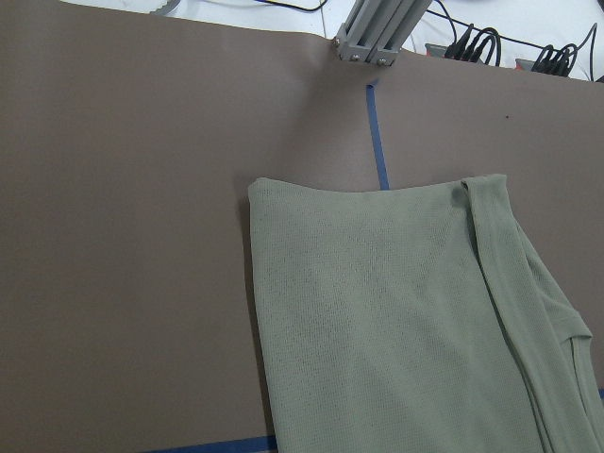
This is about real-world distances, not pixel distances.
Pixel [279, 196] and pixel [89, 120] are 17.8 cm apart.
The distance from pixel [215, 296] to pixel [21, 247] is 14.9 cm.
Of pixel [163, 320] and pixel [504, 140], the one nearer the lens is pixel [163, 320].
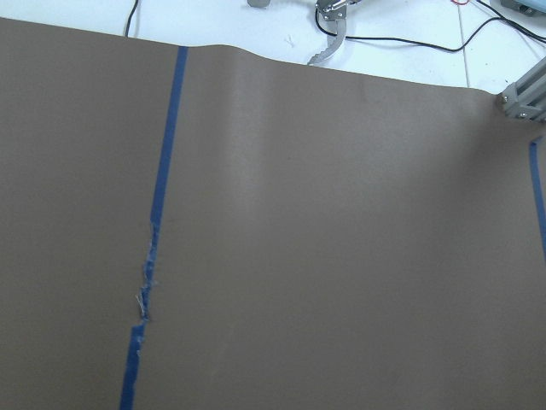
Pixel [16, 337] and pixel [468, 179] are 45.0 cm apart.
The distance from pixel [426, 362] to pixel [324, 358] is 9.5 cm.
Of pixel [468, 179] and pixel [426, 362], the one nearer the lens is pixel [426, 362].
